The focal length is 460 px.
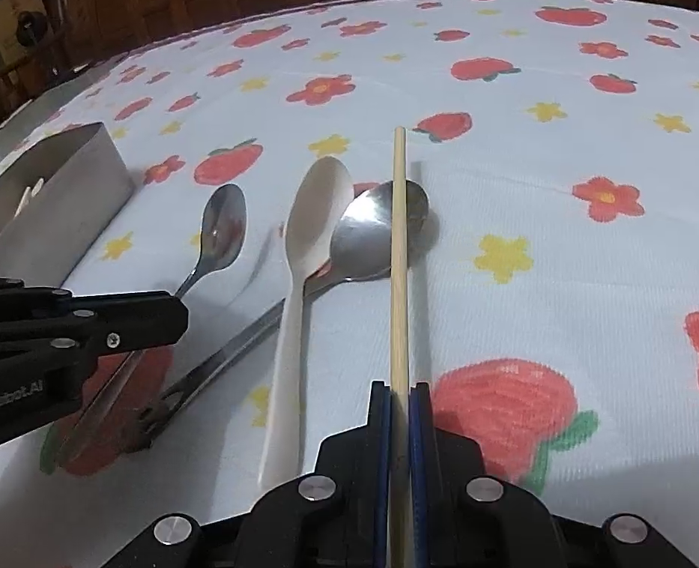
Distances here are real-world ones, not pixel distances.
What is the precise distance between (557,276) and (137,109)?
1.564ft

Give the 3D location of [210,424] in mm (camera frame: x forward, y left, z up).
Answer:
(159, 52, -51)

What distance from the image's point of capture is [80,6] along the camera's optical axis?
1.469m

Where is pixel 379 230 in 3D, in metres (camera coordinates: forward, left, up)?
(0.183, -0.012, 0.021)

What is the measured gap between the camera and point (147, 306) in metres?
0.158

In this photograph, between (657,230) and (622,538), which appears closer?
(622,538)

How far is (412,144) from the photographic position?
25.6 centimetres

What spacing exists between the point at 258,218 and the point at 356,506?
186 millimetres

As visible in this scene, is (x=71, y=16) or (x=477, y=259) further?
(x=71, y=16)

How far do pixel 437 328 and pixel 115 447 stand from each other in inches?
5.37

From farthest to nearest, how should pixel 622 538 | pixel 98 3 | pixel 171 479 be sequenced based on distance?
pixel 98 3
pixel 171 479
pixel 622 538

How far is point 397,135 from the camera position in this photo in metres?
0.225

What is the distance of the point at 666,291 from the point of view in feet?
0.484

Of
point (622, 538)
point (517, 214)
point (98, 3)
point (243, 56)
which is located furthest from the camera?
point (98, 3)

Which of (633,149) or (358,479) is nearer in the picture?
(358,479)

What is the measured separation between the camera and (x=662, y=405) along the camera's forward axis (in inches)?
4.72

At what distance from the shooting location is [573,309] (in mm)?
155

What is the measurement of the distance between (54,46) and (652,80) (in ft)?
7.104

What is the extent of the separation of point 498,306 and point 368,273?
0.053 metres

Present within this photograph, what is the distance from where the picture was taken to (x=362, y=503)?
7.6 centimetres

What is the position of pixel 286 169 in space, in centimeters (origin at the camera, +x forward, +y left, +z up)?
(26.8, 3.8, 6.7)

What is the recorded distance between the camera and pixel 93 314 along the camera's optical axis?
5.25 inches

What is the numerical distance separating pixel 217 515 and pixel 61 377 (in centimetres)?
6.7
